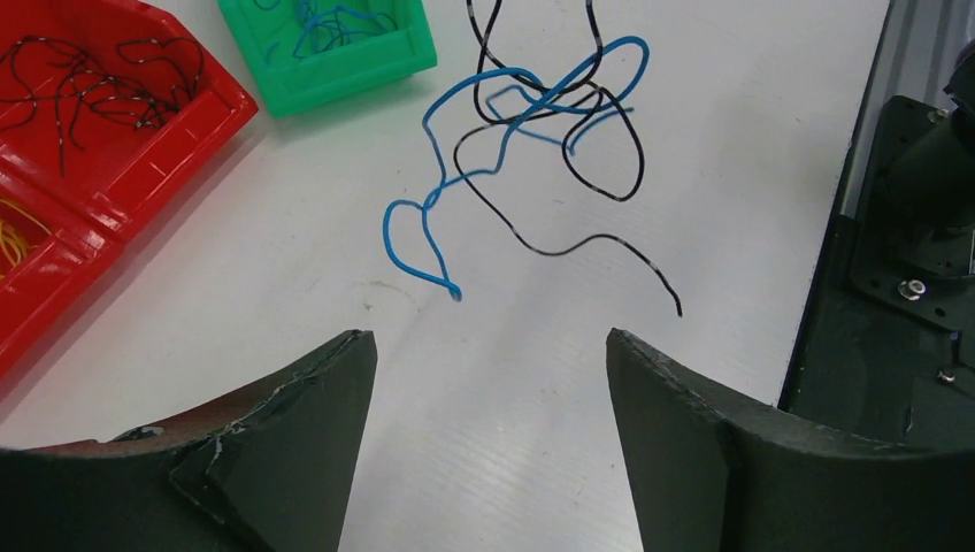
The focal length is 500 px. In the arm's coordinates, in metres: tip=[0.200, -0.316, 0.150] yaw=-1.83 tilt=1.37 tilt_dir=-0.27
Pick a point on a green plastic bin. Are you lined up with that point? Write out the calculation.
Green plastic bin: at (306, 81)
Where the gripper would land if lowered straight down: (471, 433)
Error right in the picture ~ -0.110 m
Error up in the picture ~ 0.211 m
Picture right, in the arm's axes = (cos(yaw), sin(yaw)) = (cos(-1.83), sin(-1.83)) = (-0.256, -0.967)
Picture up, in the arm's axes = (-sin(yaw), cos(yaw)) = (0.967, -0.256)
Move = error right * picture right + error up * picture up = -0.110 * (-0.256, -0.967) + 0.211 * (0.967, -0.256) = (0.232, 0.052) m
Goal = tip + move = (0.200, -0.316) + (0.232, 0.052) = (0.432, -0.264) m
Distance to move = sqrt(0.232**2 + 0.052**2) = 0.238 m
Lined up (within 0.02 m)? 0.238 >= 0.02, so no
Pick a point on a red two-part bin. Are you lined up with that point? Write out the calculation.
Red two-part bin: at (96, 166)
Where the gripper would land if lowered straight down: (471, 433)
Error right in the picture ~ -0.249 m
Error up in the picture ~ 0.168 m
Picture right, in the arm's axes = (cos(yaw), sin(yaw)) = (cos(-1.83), sin(-1.83)) = (-0.256, -0.967)
Picture up, in the arm's axes = (-sin(yaw), cos(yaw)) = (0.967, -0.256)
Move = error right * picture right + error up * picture up = -0.249 * (-0.256, -0.967) + 0.168 * (0.967, -0.256) = (0.226, 0.198) m
Goal = tip + move = (0.200, -0.316) + (0.226, 0.198) = (0.426, -0.118) m
Distance to move = sqrt(0.226**2 + 0.198**2) = 0.300 m
Lined up (within 0.02 m)? 0.300 >= 0.02, so no
